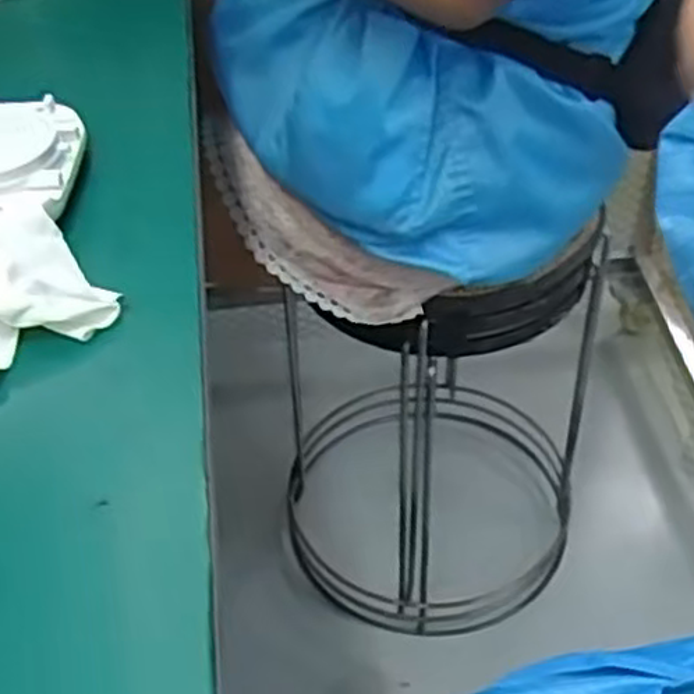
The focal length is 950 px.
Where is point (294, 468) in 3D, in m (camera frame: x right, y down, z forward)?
(-0.069, 0.161, 1.242)

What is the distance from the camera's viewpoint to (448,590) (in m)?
1.197

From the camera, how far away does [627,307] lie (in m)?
1.471

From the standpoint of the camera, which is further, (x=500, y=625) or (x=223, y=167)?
(x=500, y=625)

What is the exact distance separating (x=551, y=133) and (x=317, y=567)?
67.8 cm

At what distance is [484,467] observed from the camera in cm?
131.1

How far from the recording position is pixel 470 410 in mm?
1357

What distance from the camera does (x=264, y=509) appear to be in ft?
3.910

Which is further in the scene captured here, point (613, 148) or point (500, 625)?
point (500, 625)

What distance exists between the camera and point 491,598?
1143mm

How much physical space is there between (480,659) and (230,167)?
2.239 feet

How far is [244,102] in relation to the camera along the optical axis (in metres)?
0.738

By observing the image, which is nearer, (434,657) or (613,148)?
(613,148)

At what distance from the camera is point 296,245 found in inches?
29.54

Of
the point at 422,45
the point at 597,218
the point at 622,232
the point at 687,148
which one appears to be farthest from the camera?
the point at 622,232

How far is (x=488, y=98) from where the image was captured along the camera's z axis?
678 millimetres

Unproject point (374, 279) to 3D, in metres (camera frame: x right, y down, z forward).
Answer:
(0.022, -0.054, 0.765)

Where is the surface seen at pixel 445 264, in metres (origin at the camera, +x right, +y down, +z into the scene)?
(0.074, -0.062, 0.720)

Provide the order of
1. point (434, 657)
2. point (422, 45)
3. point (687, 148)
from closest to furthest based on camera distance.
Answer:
point (687, 148) → point (422, 45) → point (434, 657)

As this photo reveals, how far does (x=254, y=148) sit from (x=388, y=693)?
658mm

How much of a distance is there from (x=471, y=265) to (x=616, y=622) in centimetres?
64.7

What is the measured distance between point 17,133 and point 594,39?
42.9 cm

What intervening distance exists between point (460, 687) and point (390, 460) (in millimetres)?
349
